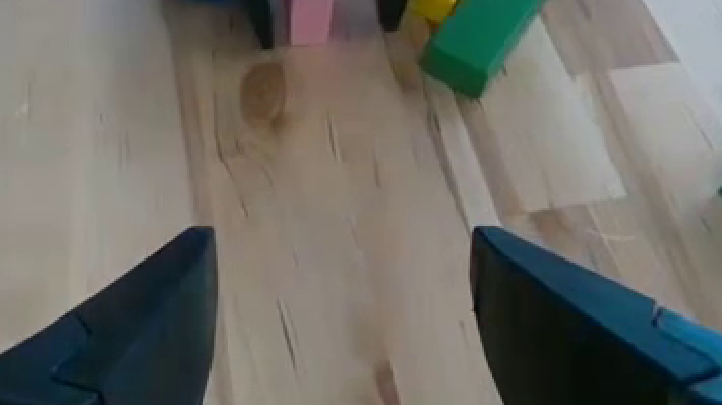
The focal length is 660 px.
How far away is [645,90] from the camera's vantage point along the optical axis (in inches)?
9.58

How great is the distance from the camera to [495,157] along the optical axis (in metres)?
0.22

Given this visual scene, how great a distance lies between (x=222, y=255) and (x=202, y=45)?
83mm

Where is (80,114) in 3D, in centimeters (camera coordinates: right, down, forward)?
(-9.6, -3.0, 21.6)

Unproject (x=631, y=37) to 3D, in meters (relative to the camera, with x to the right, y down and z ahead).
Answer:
(0.101, -0.062, 0.255)

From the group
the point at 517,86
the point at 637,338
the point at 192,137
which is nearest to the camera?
the point at 637,338

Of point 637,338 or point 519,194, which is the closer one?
point 637,338

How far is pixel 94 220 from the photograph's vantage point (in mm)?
199

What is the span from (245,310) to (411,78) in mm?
102

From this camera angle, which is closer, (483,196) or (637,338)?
(637,338)

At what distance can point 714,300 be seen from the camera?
8.20 inches

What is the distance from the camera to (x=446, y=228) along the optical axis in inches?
8.26

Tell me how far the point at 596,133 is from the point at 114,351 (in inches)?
7.91

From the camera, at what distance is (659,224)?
218mm

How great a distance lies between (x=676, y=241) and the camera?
216 mm

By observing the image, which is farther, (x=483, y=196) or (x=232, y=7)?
(x=232, y=7)

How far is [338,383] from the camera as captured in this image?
185 mm

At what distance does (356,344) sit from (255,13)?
0.11 meters

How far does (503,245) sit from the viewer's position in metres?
0.10

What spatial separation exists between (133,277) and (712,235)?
19.2cm

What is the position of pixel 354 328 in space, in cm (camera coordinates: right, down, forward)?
(-0.2, 3.5, 19.2)

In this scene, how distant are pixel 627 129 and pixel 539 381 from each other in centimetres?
16.9

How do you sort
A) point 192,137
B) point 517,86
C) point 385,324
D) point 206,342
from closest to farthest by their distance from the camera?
point 206,342
point 385,324
point 192,137
point 517,86
